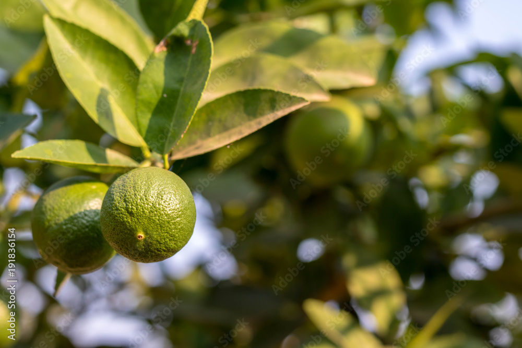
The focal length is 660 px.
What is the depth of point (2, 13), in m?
0.441
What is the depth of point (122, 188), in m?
0.287
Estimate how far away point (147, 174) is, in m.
0.292
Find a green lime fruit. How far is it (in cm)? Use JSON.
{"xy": [71, 225], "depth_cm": 31.6}
